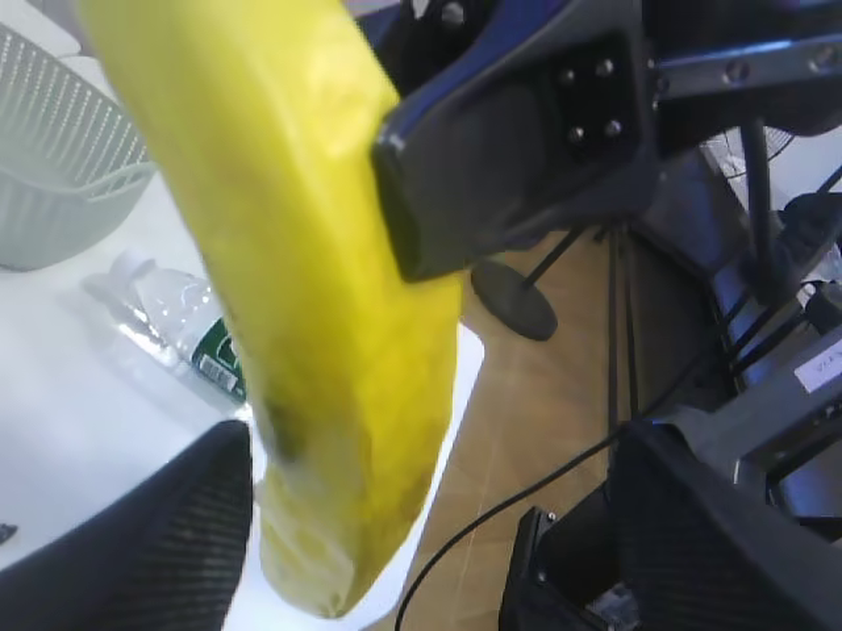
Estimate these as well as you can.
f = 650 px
1. What is the banana at pixel (304,291)'s position relative to the fingertips, in the tool frame?
1: 20 millimeters left; 38 millimeters up; 10 millimeters back 2: 20 millimeters left; 38 millimeters down; 10 millimeters back
1
